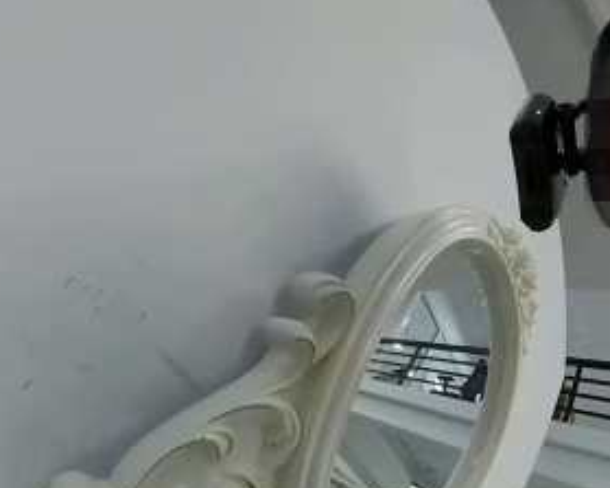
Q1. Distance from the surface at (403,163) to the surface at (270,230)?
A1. 27.8 centimeters.

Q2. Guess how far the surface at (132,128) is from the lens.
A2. 28.6 centimeters.

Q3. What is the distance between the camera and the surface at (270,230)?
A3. 35.6 centimeters.

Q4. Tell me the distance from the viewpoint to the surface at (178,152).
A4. 31.0 centimeters.

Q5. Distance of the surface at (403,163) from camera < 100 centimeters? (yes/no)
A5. Yes.

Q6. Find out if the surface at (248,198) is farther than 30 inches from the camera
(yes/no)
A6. No.

